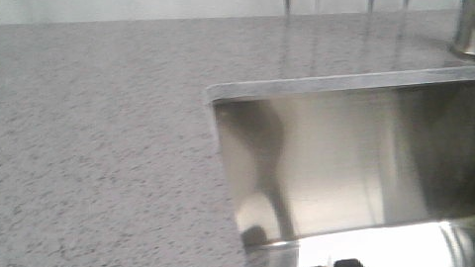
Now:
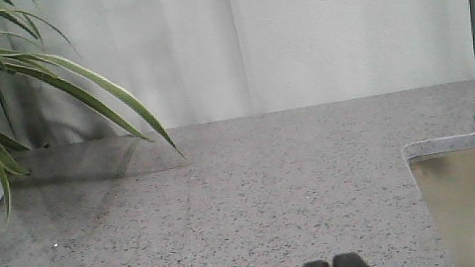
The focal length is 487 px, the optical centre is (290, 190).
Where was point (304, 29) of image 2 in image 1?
out of view
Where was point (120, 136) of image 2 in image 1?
out of view
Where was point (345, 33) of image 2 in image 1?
out of view
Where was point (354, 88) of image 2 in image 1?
[160, 7]
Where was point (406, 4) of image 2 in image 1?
out of view
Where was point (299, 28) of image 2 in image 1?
out of view
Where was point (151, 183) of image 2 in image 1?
out of view
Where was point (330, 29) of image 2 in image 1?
out of view
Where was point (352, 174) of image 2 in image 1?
[148, 116]
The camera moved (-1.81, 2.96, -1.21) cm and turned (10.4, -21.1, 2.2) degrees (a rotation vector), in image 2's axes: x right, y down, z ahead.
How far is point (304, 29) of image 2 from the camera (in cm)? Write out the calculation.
Same point in image 1: out of view, so can't triangulate
Depth ~ 61.2 cm
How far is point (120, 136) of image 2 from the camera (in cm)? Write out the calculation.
Same point in image 1: out of view, so can't triangulate
Depth ~ 65.1 cm
